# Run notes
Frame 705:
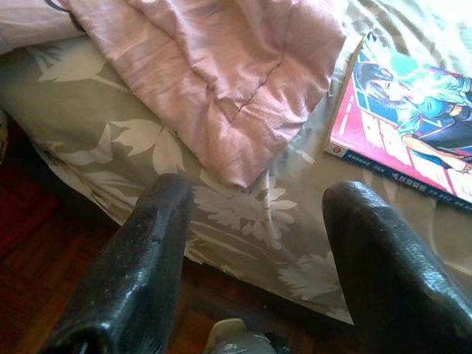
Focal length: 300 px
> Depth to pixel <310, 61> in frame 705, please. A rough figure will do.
approx. 0.24 m
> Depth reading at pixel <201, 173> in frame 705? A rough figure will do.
approx. 0.26 m
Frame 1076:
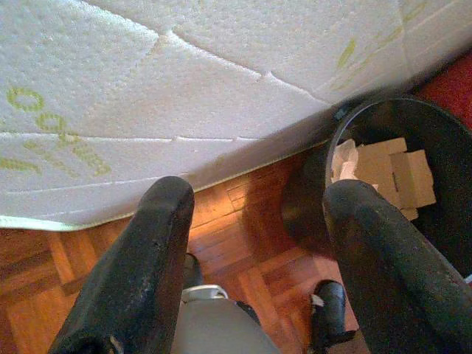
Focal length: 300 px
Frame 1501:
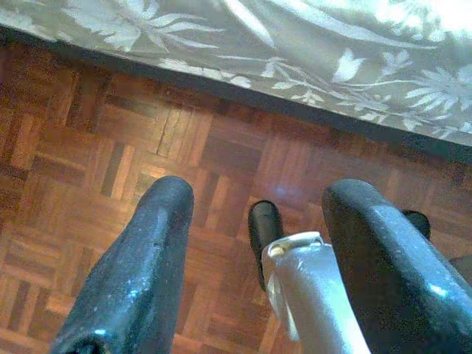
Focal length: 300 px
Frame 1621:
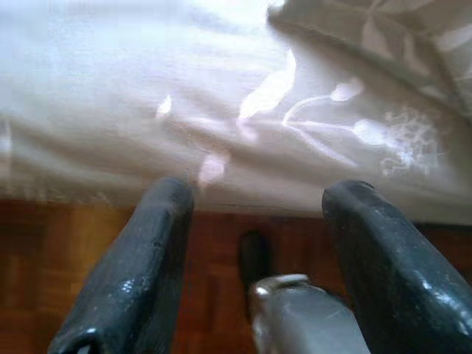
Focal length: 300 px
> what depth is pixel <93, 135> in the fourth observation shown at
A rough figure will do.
approx. 0.23 m
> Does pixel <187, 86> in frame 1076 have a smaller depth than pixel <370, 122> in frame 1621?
yes
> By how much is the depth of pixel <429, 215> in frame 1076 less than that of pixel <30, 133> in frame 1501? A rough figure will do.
0.16 m
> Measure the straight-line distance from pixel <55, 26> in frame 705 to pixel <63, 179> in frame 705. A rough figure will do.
approx. 0.21 m
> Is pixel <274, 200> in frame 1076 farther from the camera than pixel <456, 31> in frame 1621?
yes
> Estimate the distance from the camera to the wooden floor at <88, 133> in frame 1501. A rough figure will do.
approx. 0.69 m
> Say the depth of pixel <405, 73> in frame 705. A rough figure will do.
approx. 0.30 m
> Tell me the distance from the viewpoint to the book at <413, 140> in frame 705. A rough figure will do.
approx. 0.26 m
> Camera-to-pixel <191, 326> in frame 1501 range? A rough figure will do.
approx. 0.69 m
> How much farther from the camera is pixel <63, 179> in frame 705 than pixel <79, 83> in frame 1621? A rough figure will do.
0.16 m
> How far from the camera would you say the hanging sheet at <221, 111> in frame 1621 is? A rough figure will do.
approx. 0.23 m
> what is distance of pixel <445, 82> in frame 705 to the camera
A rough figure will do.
approx. 0.30 m
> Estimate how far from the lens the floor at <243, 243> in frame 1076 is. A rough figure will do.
approx. 0.64 m
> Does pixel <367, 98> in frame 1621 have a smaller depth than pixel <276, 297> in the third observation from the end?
yes
